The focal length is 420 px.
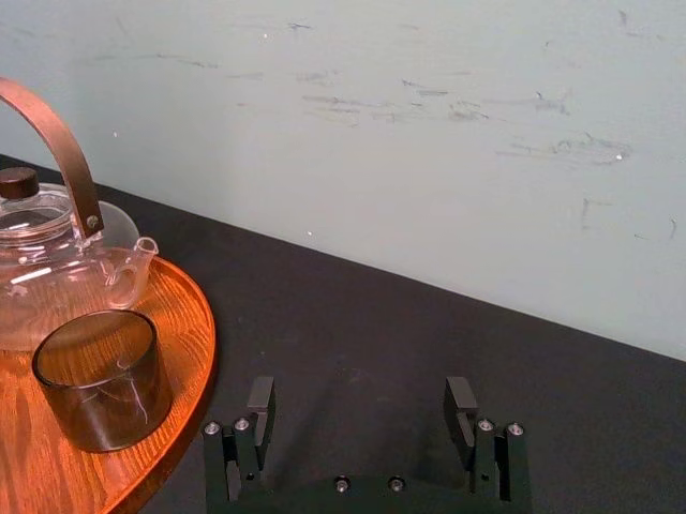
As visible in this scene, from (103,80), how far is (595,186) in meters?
0.541

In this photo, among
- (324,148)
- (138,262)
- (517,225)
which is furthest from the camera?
(324,148)

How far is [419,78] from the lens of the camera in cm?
34.8

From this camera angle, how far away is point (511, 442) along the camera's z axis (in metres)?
0.145

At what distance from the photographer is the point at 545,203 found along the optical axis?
353mm

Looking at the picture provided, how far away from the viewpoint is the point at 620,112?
0.302 meters

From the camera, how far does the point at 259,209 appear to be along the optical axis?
48.6cm

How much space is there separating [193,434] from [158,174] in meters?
0.376

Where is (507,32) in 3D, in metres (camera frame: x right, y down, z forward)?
(0.119, -0.170, 0.308)

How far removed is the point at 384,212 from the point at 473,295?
4.77 inches

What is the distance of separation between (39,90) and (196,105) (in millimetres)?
278

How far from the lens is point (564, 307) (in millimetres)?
388

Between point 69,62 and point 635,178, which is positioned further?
point 69,62

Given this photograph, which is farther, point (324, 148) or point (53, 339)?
point (324, 148)

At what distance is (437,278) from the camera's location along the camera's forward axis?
43.0 centimetres

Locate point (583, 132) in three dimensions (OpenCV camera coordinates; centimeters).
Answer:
(18.0, -10.0, 31.7)

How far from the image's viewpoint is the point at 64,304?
0.300 m

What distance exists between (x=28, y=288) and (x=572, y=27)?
0.420 metres

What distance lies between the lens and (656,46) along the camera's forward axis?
278 millimetres

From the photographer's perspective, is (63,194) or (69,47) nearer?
(63,194)

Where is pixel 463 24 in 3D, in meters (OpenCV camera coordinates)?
(0.089, -0.181, 0.316)

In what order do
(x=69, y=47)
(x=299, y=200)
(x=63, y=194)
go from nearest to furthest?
(x=63, y=194)
(x=299, y=200)
(x=69, y=47)

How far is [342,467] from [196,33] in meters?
0.415
